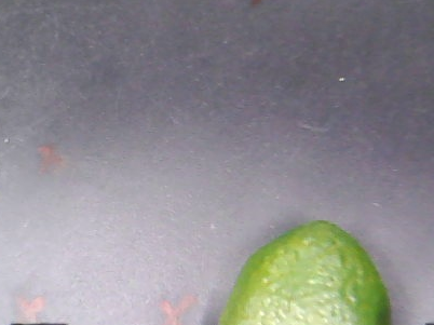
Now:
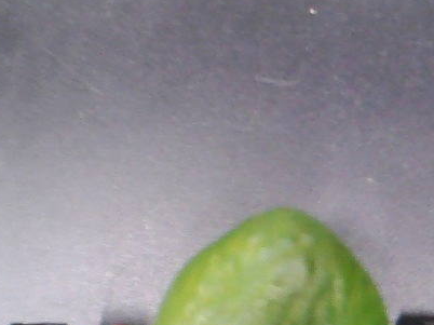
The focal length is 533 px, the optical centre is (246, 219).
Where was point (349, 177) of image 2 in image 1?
[361, 201]
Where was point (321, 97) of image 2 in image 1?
[344, 142]
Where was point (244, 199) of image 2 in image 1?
[285, 211]
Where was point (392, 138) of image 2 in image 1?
[393, 176]
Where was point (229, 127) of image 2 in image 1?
[276, 158]
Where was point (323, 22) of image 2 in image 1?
[349, 87]
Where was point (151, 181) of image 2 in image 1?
[217, 193]
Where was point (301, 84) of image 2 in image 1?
[331, 131]
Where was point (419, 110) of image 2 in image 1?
[414, 157]
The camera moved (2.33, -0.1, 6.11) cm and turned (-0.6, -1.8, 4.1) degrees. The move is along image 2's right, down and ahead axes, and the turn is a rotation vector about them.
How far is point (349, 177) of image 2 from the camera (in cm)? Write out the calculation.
In image 1: (361, 201)
Lens distortion: small
Corrected for the turn = (361, 201) rotated by (0.6, 1.8, -4.1) degrees = (377, 186)
Shift in x = 377 - 349 = 28 px
Pixels from centre = 377 - 246 = 131 px
Depth = (focal length * move right - pixels from centre * move ahead) / shift = (533 * 2.33 - 131 * 6.11) / 28 = (1241.89 - 800.41) / 28 = 441.48 / 28 = 15.8 cm
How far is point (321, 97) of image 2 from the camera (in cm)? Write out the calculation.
In image 1: (344, 142)
Lens distortion: small
Corrected for the turn = (344, 142) rotated by (0.6, 1.8, -4.1) degrees = (356, 128)
Shift in x = 356 - 321 = 35 px
Pixels from centre = 356 - 246 = 110 px
Depth = (focal length * move right - pixels from centre * move ahead) / shift = (533 * 2.33 - 110 * 6.11) / 35 = (1241.89 - 672.1) / 35 = 569.79 / 35 = 16.3 cm
